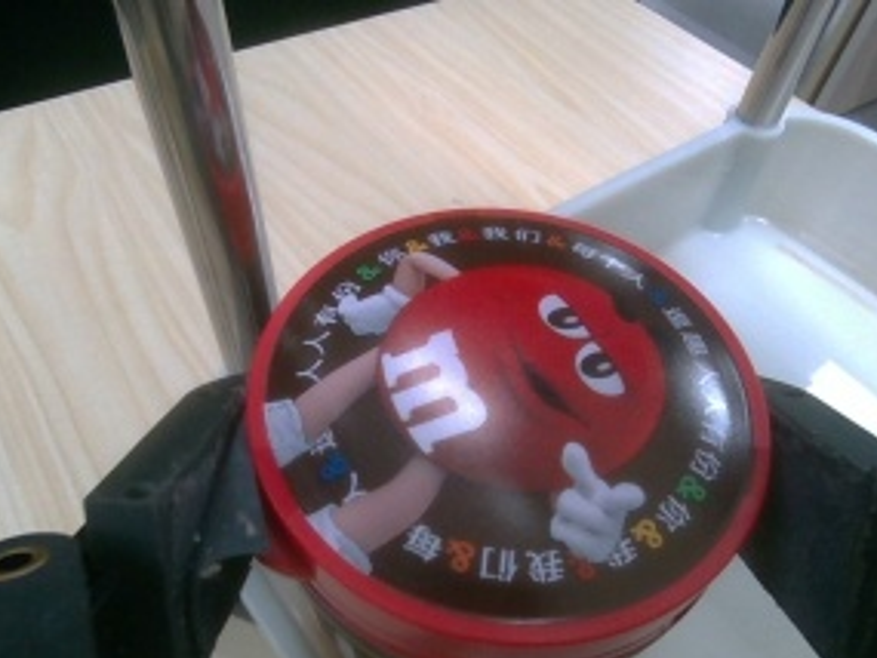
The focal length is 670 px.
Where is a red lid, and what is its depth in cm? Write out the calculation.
Position in the image: (509, 435)
Opposite edges: (253, 444), (767, 444)
Apparent size = 767 − 253 = 514 px
True size ≈ 6.1 cm
Depth = focal length × true size / apparent size = 670 × 6.1 / 514 = 8.0 cm
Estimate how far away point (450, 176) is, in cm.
29.3
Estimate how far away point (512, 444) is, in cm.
7.7
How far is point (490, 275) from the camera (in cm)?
9.2
